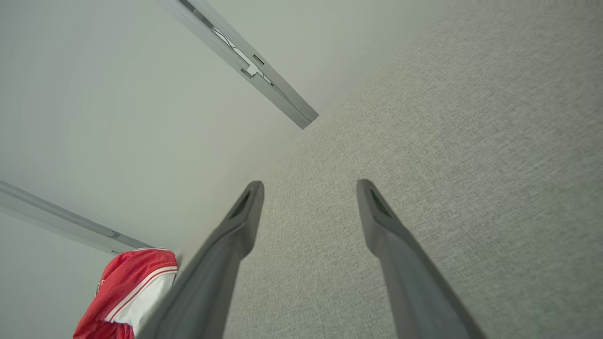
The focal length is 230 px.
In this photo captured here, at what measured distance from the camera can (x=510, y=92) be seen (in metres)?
0.178

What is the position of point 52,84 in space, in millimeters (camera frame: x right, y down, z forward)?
(-743, -252, 652)

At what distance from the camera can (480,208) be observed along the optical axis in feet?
0.493

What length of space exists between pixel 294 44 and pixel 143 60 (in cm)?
42.0

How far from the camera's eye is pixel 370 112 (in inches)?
11.83

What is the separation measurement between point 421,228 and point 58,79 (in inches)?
38.62

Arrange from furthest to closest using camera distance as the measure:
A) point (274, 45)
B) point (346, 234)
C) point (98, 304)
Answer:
point (274, 45) → point (98, 304) → point (346, 234)

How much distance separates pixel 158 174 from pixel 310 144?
29.52 inches

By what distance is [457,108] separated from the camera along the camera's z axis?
0.676 feet

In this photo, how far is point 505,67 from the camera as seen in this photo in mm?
194

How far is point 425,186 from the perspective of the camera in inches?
7.33

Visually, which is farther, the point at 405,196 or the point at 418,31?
the point at 418,31

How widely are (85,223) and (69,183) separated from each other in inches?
8.58

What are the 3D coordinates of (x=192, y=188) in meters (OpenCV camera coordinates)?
(-0.433, 0.079, 0.922)

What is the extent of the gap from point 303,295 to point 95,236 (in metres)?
1.186

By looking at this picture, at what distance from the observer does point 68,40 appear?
1.921ft

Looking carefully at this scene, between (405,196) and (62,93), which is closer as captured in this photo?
(405,196)

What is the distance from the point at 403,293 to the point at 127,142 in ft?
3.151

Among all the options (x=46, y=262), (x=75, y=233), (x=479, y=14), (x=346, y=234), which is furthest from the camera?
(x=75, y=233)

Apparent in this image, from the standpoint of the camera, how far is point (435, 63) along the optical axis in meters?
0.267

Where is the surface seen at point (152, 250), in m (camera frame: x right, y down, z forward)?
(-0.331, 0.182, 0.511)

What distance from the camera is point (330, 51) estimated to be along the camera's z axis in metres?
0.632

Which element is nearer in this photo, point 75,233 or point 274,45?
point 274,45
